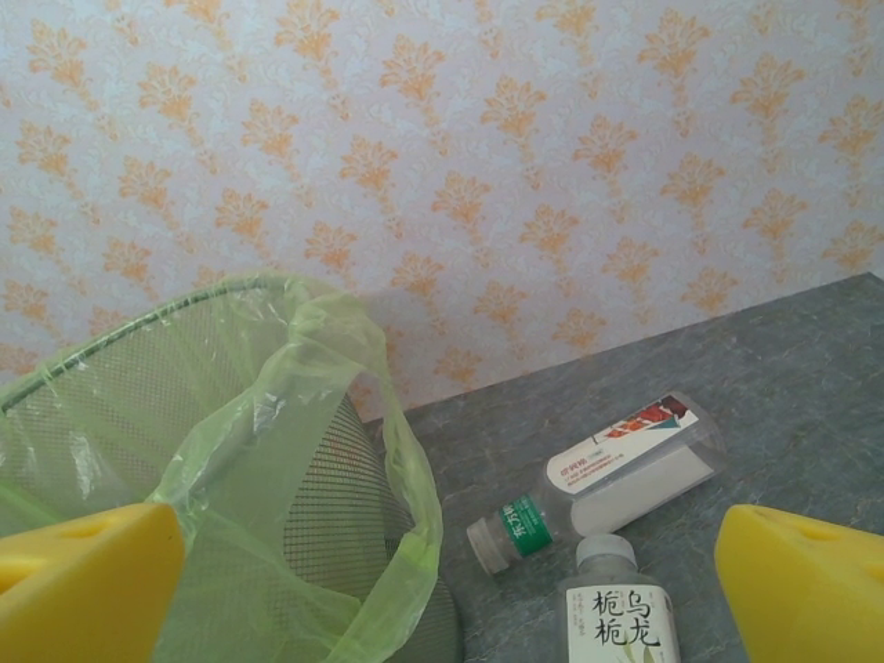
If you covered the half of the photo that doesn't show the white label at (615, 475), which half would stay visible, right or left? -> Right.
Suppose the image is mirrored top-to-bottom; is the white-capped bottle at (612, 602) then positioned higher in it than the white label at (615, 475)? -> Yes.
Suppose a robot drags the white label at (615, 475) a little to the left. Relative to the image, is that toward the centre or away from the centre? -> Toward the centre.
